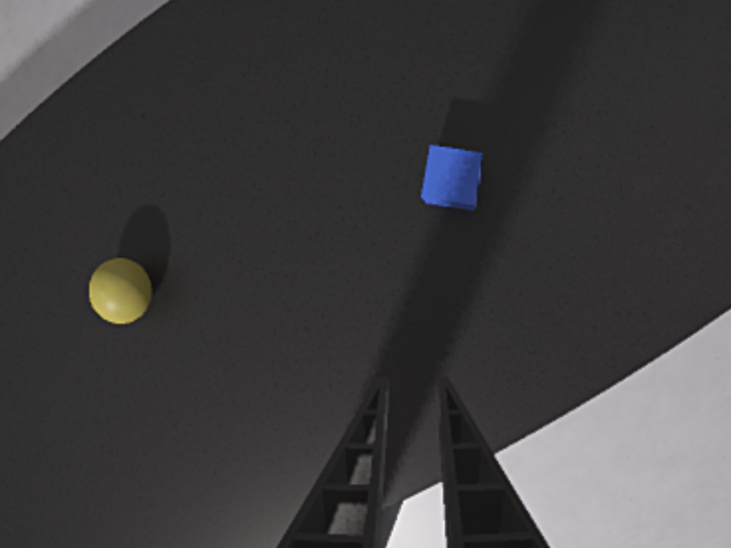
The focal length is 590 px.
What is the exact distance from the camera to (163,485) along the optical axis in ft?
1.68

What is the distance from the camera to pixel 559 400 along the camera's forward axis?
0.44 m

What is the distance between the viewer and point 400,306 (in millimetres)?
468

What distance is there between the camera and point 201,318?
1.648ft

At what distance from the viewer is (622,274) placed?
0.43 m

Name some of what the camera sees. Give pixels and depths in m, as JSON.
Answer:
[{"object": "ball", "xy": [120, 290], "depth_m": 0.462}, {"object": "cube", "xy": [451, 177], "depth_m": 0.421}]

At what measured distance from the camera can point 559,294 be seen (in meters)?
0.44

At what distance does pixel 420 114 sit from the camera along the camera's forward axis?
465 millimetres

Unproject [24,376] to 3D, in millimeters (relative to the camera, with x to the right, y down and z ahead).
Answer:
(-361, 111, 546)

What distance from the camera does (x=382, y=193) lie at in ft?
1.54
